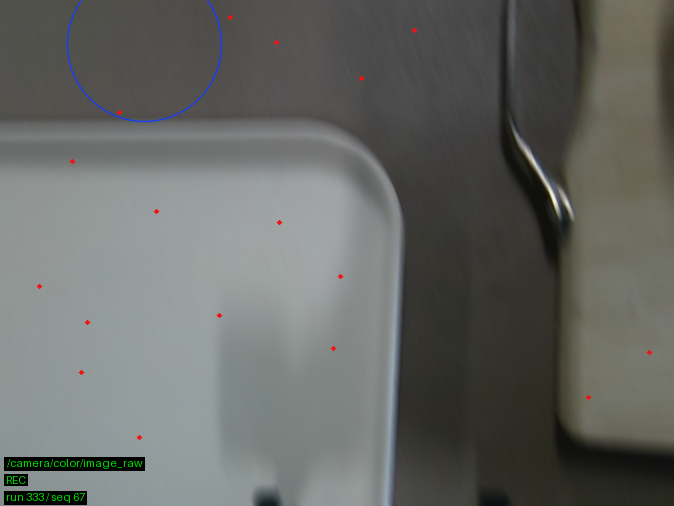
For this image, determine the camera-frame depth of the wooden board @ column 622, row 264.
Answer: 13.7 cm
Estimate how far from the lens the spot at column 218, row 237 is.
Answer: 17.4 cm
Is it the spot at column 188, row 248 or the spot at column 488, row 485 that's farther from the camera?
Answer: the spot at column 188, row 248
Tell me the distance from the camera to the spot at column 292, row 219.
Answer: 16.9 cm
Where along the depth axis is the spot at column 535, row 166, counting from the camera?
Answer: 14.9 cm
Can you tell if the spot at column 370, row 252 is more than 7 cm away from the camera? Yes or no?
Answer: yes
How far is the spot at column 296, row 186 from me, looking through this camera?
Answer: 16.9 cm
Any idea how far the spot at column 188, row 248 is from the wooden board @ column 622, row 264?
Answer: 13.9 cm
